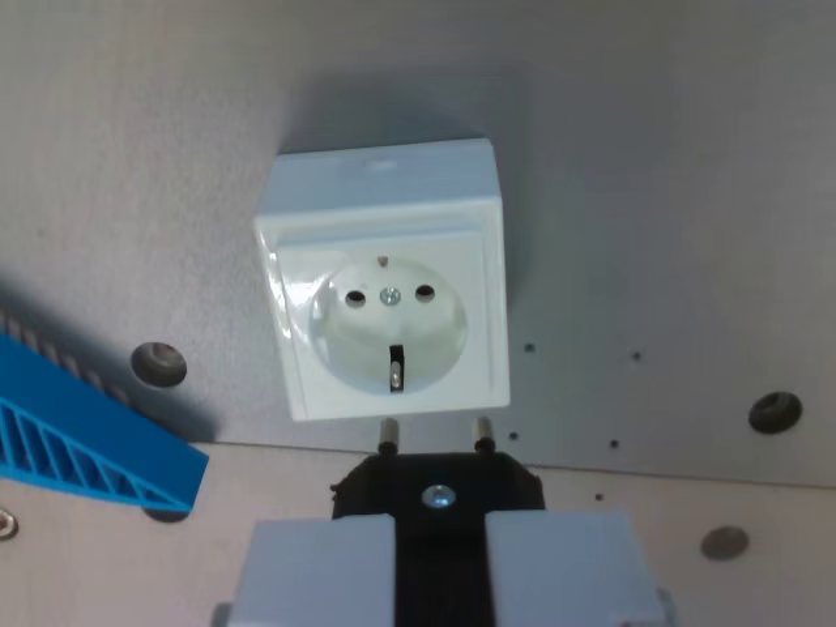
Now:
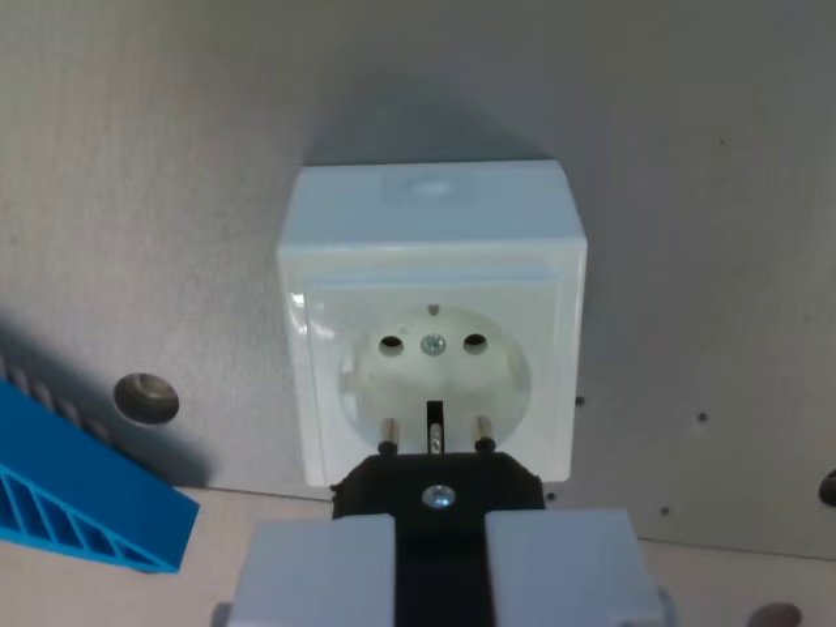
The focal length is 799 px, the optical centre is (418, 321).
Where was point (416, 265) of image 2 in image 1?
[365, 226]
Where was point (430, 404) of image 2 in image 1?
[392, 348]
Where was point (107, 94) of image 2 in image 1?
[112, 104]
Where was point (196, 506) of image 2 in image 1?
[206, 457]
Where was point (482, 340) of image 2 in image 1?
[431, 291]
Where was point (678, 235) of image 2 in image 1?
[599, 198]
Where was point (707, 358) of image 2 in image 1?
[636, 304]
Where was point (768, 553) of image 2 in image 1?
[711, 479]
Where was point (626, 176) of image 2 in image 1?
[549, 150]
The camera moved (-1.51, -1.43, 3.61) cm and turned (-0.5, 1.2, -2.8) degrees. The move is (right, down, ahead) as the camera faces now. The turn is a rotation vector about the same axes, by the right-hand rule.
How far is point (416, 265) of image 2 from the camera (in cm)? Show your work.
Same point in image 1: (365, 226)
Lens distortion: small
Corrected for the turn = (365, 226) rotated by (0.5, -1.2, 2.8) degrees = (353, 216)
Disparity in x = 353 - 416 = -63 px
Pixels from centre = 353 - 418 = -65 px
Depth = (focal length × move right - pixels from centre × move ahead) / disparity = (799 × (-1.51) - (-65) × 3.61) / (-63) = (-1206.49 - (-234.65)) / (-63) = -971.84 / (-63) = 15.4 cm
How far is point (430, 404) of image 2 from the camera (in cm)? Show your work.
Same point in image 1: (392, 348)
Lens distortion: small
Corrected for the turn = (392, 348) rotated by (0.5, -1.2, 2.8) degrees = (374, 339)
Disparity in y = 339 - 404 = -65 px
Pixels from centre = 339 - 321 = 18 px
Depth = (focal length × move down - pixels from centre × move ahead) / disparity = (799 × (-1.43) - 18 × 3.61) / (-65) = (-1142.57 - 64.98) / (-65) = -1207.55 / (-65) = 18.6 cm
